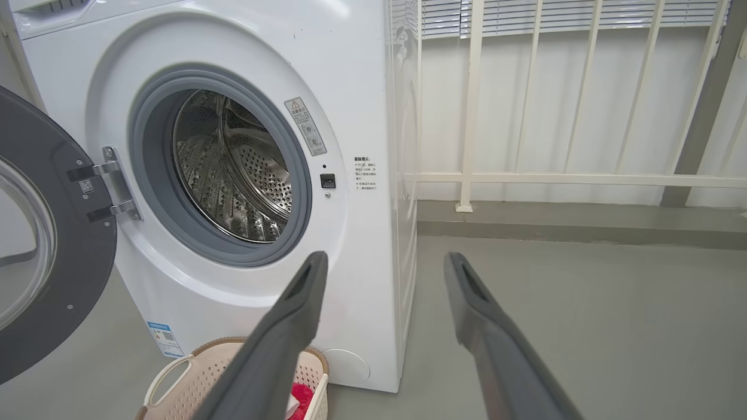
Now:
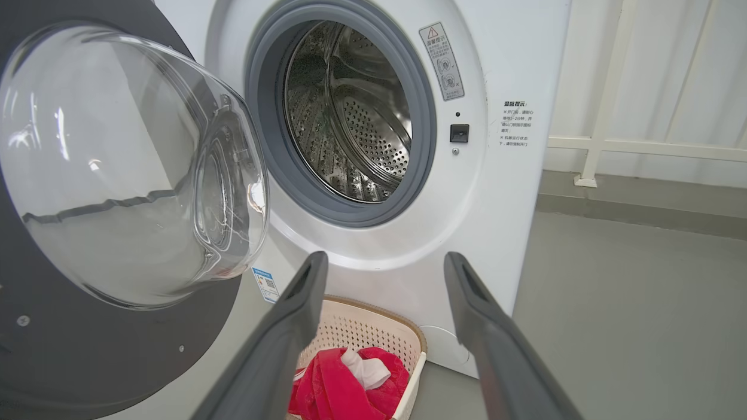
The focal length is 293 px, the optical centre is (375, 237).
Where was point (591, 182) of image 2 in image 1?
[467, 208]
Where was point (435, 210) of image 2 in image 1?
[320, 244]
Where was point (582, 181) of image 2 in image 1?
[461, 208]
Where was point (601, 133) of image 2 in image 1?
[469, 168]
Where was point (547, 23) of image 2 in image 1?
[373, 103]
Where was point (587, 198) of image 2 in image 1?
[464, 221]
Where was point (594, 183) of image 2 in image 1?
[470, 208]
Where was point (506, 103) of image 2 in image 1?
[355, 158]
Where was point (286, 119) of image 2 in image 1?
[175, 170]
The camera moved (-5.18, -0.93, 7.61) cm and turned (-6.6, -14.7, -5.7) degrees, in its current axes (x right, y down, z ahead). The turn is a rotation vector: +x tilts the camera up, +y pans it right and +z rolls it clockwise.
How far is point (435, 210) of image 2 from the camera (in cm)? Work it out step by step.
Same point in image 1: (320, 244)
Lens distortion: small
With the camera's turn undone = (320, 244) rotated by (6.6, 14.7, 5.7) degrees = (397, 208)
Parallax in x = 397 − 435 = -38 px
Pixels from centre = 397 − 375 = 22 px
Depth = (focal length × move right − pixels from centre × move ahead) / parallax = (293 × (-5.18) − 22 × 7.61) / (-38) = (-1517.74 − 167.42) / (-38) = -1685.16 / (-38) = 44.3 cm
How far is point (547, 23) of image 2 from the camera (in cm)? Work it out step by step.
Same point in image 1: (373, 103)
Lens distortion: too large to triangulate
Estimated depth ≈ 26.2 cm
